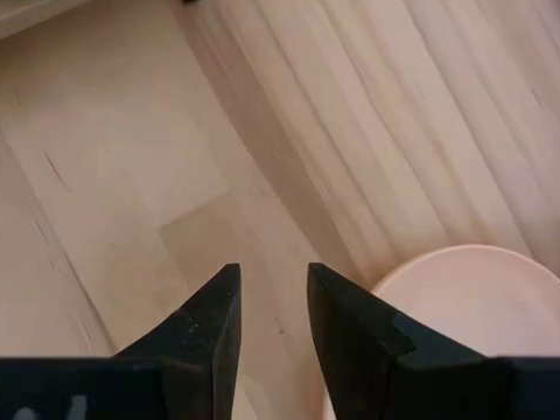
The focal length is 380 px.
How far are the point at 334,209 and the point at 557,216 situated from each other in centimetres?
15.8

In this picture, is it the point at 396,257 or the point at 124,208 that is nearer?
the point at 124,208

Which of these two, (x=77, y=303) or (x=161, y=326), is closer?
(x=161, y=326)

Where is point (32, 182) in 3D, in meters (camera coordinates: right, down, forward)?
(-0.127, -0.014, 0.182)

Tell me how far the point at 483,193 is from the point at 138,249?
21.6cm

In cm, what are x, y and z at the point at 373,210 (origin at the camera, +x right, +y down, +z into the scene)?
(5.5, 0.0, 23.3)

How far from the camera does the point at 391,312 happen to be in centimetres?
7.9

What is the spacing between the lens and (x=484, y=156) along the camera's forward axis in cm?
26.1

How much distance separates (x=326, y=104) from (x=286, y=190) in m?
0.060

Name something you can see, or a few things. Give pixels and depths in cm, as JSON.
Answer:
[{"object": "peach plate", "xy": [478, 315], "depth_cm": 23.3}]

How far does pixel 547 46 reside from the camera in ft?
0.949

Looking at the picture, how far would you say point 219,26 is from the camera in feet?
0.727

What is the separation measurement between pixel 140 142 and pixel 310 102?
103 millimetres

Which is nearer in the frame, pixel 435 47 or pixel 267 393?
pixel 267 393

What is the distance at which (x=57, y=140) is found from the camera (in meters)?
0.188

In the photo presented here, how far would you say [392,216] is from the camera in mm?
236

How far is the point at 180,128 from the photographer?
0.679 ft

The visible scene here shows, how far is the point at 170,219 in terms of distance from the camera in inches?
7.84
